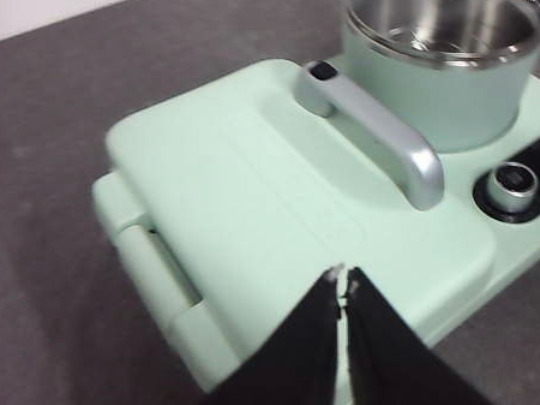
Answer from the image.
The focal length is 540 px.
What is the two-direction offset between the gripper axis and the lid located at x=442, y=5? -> right by 2.9 inches and up by 1.3 inches
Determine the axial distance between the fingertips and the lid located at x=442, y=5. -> about 12.6 inches
